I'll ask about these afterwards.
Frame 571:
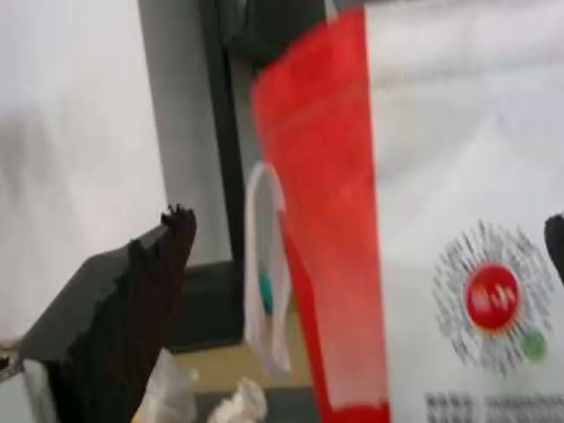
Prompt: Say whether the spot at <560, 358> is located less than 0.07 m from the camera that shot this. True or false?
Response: false

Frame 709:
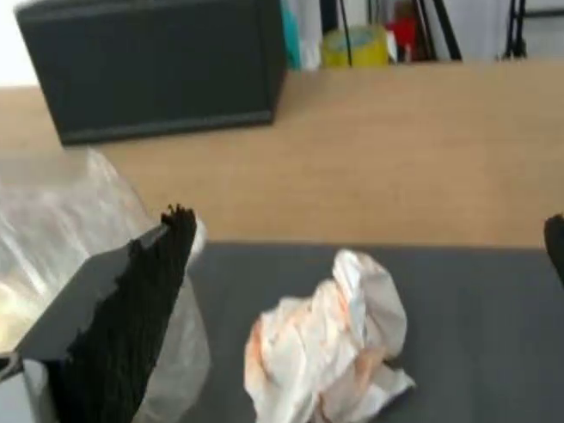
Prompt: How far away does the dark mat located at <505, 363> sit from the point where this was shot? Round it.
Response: 0.17 m

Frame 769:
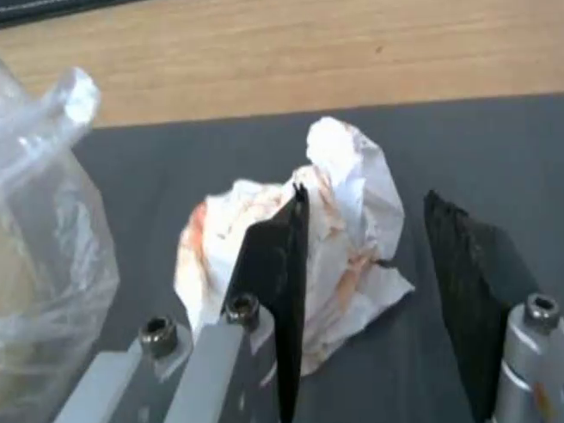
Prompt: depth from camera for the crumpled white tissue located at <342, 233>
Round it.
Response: 0.12 m

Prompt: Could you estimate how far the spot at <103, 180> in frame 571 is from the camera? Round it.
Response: 0.93 m

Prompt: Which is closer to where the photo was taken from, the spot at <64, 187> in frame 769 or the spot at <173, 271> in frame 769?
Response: the spot at <64, 187> in frame 769

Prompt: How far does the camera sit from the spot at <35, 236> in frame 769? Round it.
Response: 0.11 m

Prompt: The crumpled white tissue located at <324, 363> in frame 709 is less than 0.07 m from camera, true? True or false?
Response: false

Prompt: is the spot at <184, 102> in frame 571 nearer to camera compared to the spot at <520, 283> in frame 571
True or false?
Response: false

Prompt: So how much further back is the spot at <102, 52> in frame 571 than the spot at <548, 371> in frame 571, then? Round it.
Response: 0.74 m

